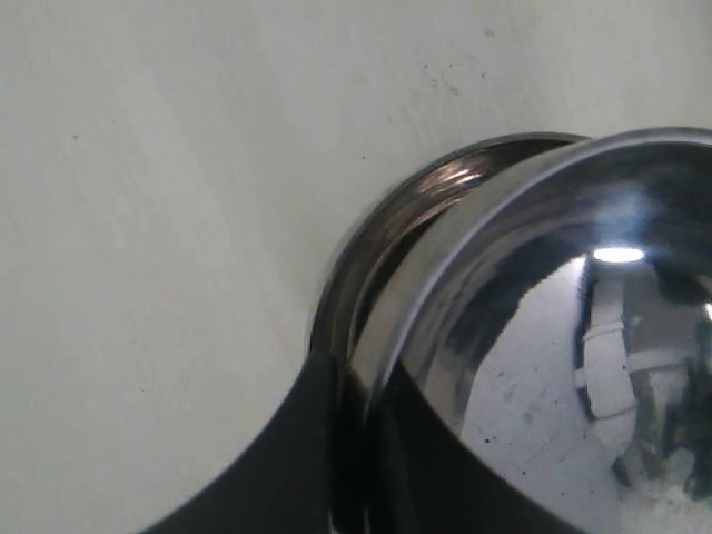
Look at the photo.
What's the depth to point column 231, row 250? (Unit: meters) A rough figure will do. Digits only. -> 0.21
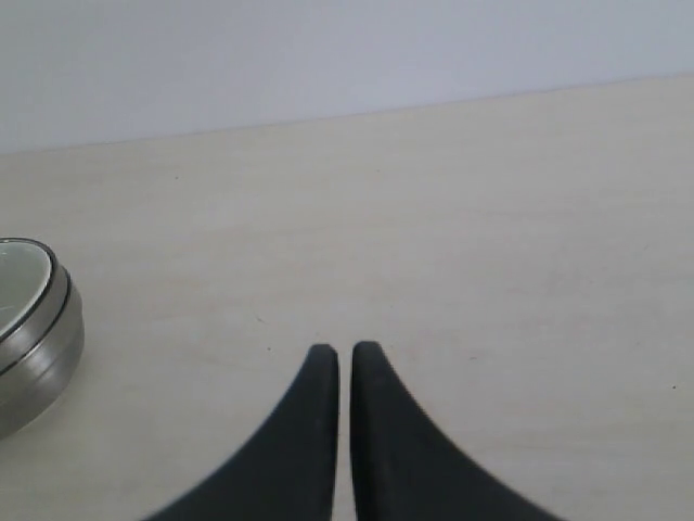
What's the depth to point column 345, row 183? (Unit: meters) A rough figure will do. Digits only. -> 0.53
